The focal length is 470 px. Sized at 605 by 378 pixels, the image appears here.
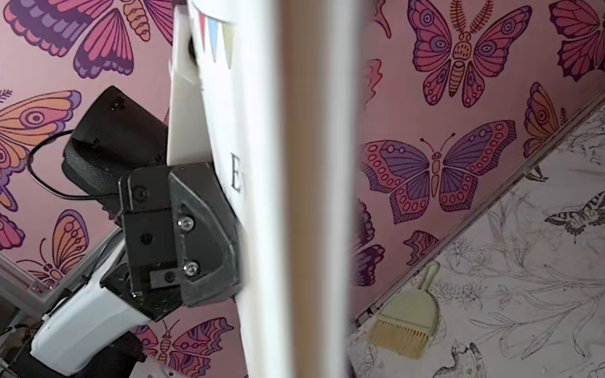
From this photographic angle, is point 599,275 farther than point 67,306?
Yes

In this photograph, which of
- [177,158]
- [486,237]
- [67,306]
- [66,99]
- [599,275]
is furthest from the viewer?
[486,237]

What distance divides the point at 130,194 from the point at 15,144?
56.1 cm

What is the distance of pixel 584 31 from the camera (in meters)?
0.80

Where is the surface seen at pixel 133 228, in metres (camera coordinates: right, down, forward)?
(-0.088, 0.020, 0.247)

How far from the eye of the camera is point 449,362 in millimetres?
648

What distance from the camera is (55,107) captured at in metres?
0.69

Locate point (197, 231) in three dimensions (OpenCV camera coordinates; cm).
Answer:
(-5.5, 2.1, 24.7)

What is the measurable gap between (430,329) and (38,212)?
2.049ft

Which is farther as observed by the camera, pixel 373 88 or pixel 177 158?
pixel 373 88

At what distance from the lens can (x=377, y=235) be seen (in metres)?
0.85

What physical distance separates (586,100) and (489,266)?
1.210ft

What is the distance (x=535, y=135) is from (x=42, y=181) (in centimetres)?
82.9

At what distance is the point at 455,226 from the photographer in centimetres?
87.3

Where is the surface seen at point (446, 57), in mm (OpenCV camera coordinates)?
(234, -199, 770)

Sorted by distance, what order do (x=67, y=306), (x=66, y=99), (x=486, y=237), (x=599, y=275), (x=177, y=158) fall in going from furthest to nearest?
1. (x=486, y=237)
2. (x=66, y=99)
3. (x=599, y=275)
4. (x=67, y=306)
5. (x=177, y=158)

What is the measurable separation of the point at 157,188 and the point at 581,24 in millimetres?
813

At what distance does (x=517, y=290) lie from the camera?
2.118 feet

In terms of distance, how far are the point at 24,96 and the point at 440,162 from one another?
0.66 meters

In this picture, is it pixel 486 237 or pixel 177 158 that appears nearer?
pixel 177 158

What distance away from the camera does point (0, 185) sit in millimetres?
710

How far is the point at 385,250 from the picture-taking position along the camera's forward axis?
0.87 metres

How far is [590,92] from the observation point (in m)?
0.84
